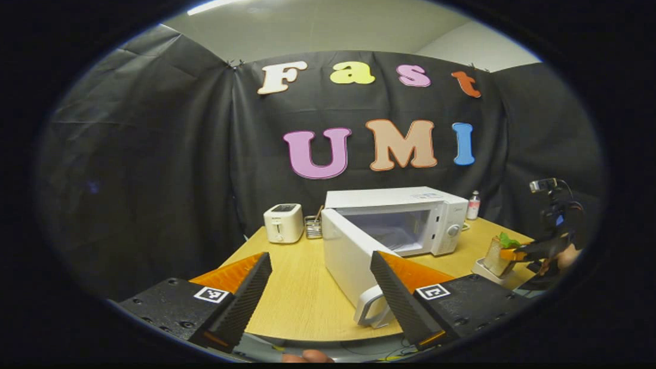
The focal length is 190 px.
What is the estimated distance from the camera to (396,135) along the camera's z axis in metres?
0.832

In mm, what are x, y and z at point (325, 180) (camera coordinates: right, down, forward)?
(-9, -20, 873)

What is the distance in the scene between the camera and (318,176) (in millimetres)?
869

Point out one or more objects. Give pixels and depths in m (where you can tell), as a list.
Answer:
- microwave [409,222]
- bench [300,287]: 0.441 m

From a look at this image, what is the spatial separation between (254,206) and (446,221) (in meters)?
0.820

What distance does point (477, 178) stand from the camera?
31.01 inches

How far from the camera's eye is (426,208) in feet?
1.632

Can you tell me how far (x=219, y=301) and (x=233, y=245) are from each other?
948 mm

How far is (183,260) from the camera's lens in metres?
0.519

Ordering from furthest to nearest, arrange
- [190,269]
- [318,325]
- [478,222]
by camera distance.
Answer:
1. [478,222]
2. [190,269]
3. [318,325]

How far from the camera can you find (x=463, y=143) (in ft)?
2.621

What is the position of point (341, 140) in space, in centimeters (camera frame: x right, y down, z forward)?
(6.2, -22.8, 83.9)

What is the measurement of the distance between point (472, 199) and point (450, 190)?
0.138m

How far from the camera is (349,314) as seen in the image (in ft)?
1.066

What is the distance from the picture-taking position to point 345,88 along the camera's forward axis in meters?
0.799

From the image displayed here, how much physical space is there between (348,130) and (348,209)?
48.2 cm

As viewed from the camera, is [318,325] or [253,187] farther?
[253,187]

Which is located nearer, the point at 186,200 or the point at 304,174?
the point at 186,200
